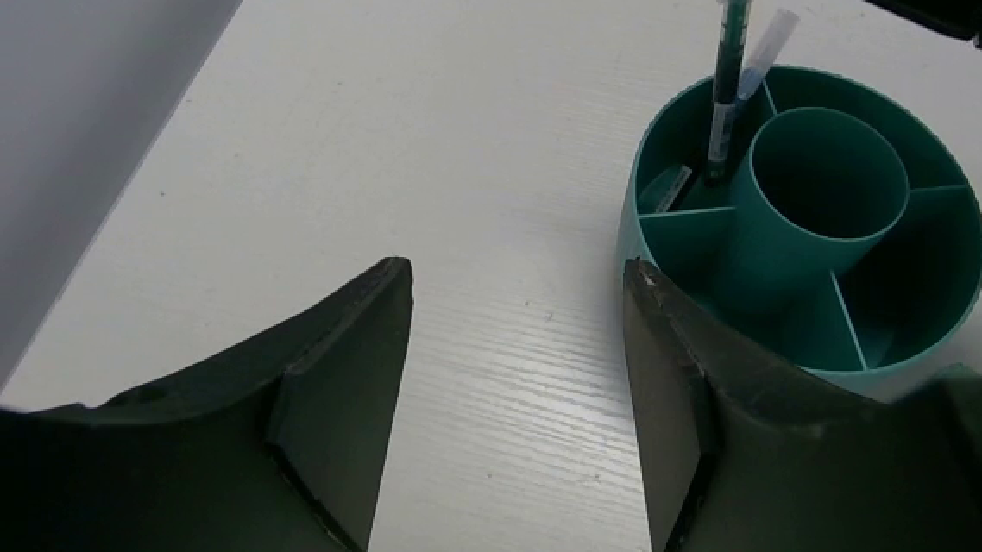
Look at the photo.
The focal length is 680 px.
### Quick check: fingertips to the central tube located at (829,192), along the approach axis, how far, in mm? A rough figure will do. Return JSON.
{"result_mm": 114}

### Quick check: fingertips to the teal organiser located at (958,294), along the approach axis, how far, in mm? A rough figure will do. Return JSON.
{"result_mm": 66}

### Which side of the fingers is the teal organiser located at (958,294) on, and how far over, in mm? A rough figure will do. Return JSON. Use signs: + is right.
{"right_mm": 181}

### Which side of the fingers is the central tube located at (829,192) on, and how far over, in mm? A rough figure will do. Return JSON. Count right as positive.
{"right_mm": 136}

